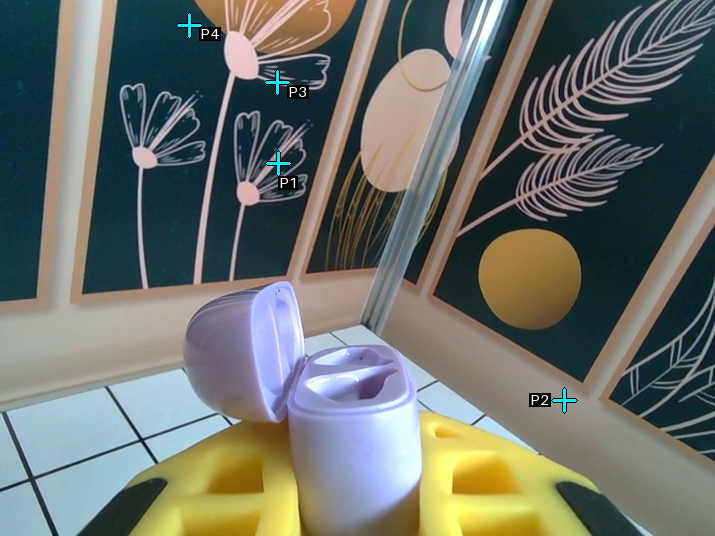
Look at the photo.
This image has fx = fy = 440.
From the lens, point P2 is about 0.739m away.
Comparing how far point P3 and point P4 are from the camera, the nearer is point P4.
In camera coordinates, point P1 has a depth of 0.615m.
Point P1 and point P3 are 0.108m apart.
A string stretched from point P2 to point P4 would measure 0.761m.
